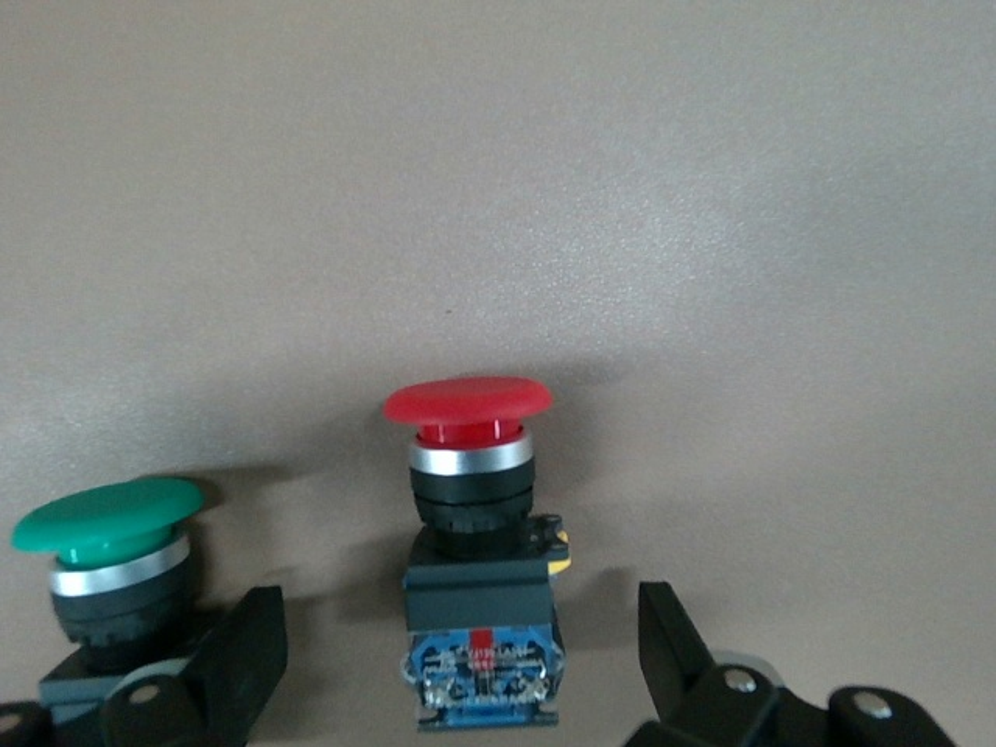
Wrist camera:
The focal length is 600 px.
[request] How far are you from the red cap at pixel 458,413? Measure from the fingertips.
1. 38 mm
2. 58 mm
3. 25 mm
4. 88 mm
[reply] 2
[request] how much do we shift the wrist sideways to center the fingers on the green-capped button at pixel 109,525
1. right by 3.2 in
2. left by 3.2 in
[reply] 2
